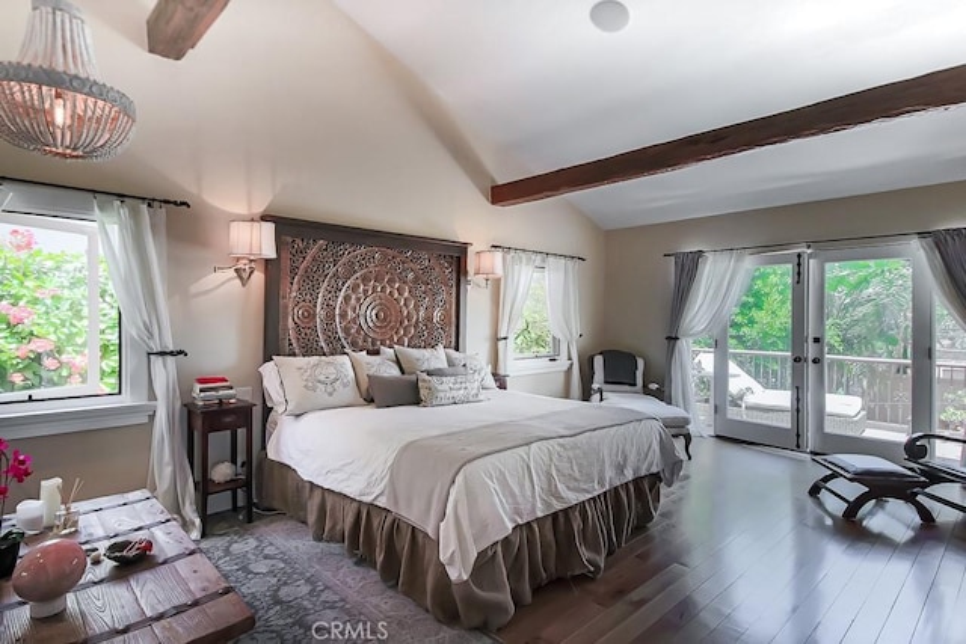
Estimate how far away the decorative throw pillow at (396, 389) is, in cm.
344.1
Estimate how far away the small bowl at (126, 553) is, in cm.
171.9
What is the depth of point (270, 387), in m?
3.348
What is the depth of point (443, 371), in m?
3.787
